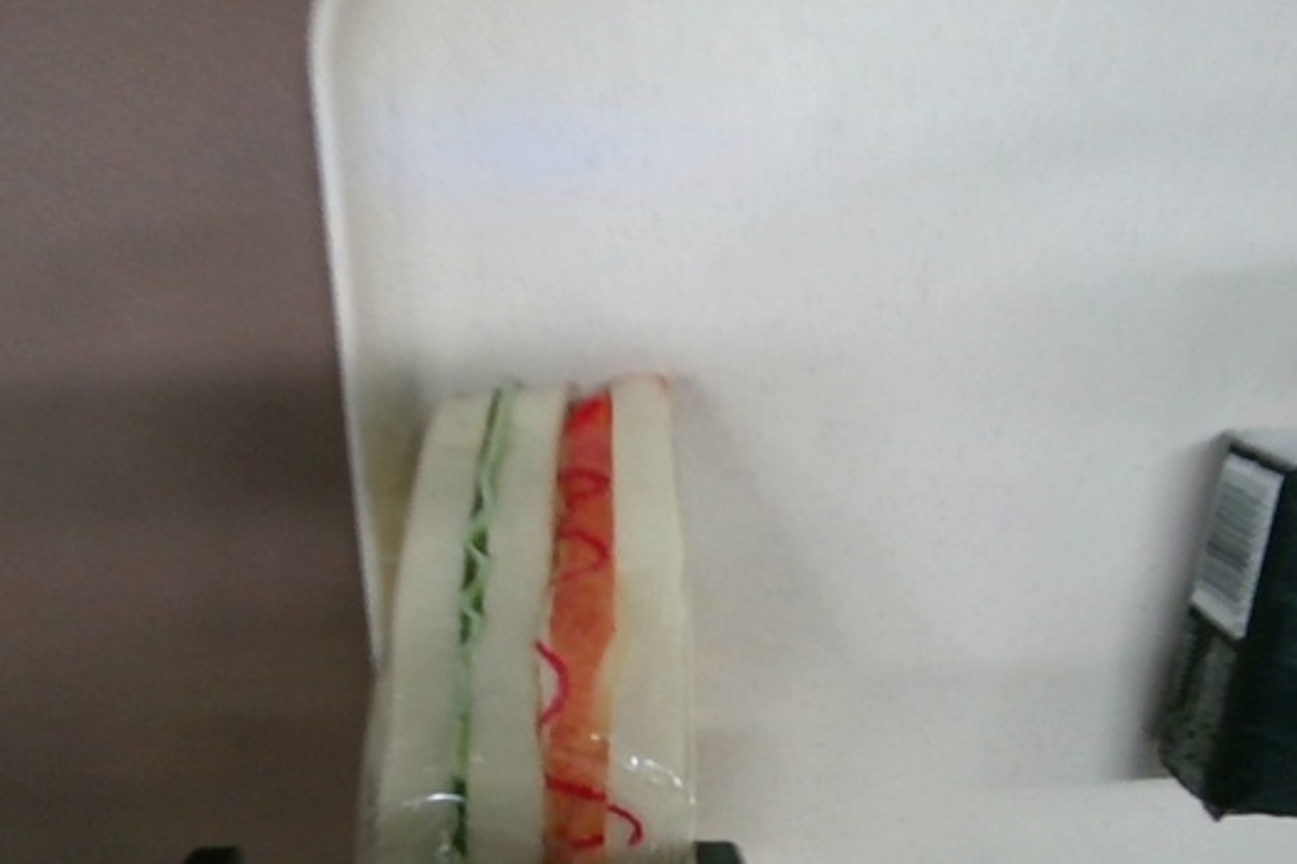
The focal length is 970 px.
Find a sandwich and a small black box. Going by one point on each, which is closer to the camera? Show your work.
Sandwich: pixel (536, 693), depth ≈ 14.0 cm
Small black box: pixel (1280, 628), depth ≈ 17.5 cm
Compare the depths: 14.0 < 17.5
Answer: sandwich
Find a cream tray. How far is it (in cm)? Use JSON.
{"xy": [907, 242], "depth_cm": 18.1}
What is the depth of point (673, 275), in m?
0.185
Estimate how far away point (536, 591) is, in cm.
15.2
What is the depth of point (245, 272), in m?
0.190
